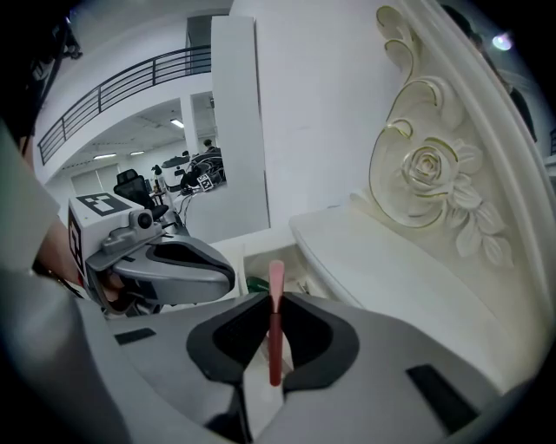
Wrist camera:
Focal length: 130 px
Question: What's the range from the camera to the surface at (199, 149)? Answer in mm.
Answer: Roughly 2317 millimetres.

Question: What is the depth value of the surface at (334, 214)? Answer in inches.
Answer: The depth is 8 inches.

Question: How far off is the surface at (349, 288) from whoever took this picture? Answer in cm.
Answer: About 10 centimetres from the camera.

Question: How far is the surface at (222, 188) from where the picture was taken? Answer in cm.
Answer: The camera is 77 centimetres from the surface at (222, 188).

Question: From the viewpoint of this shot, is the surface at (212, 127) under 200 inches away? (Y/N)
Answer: Y.

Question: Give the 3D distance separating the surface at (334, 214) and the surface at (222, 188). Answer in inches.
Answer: roughly 29 inches

